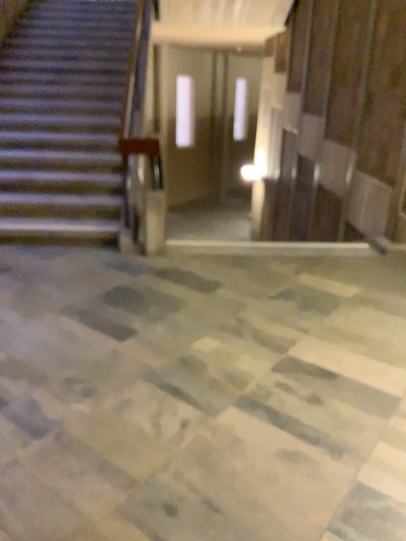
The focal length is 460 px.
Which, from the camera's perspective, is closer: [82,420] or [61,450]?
[61,450]

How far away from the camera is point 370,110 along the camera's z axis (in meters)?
4.61

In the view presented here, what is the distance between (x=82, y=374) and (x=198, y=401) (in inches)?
23.5

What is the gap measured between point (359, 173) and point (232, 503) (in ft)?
13.1

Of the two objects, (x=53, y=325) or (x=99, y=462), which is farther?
(x=53, y=325)

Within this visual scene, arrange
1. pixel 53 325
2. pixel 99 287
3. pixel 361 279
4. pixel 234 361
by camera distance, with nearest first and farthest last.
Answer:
pixel 234 361, pixel 53 325, pixel 99 287, pixel 361 279

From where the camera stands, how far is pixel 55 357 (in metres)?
2.38

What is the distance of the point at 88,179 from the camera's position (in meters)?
4.57

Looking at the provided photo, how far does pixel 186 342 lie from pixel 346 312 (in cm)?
110

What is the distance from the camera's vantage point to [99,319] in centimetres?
278

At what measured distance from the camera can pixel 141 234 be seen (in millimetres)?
3781

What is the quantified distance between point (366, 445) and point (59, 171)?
3865mm

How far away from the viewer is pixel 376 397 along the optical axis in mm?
2154

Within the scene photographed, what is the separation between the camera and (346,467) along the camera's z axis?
68.7 inches

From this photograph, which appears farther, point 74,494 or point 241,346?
point 241,346

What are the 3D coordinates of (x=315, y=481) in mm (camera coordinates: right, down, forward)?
(412, 792, 1675)

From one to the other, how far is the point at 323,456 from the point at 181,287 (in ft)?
5.62

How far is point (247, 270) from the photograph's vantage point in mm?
3623

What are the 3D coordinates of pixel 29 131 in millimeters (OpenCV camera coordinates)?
(-1843, -1428, 4910)

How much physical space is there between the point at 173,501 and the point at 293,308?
1659mm

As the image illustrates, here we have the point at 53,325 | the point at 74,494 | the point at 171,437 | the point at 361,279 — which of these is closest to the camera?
the point at 74,494

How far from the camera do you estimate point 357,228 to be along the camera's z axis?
4855 millimetres

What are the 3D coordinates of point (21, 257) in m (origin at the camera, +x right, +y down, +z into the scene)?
(-1.47, -0.05, 3.74)
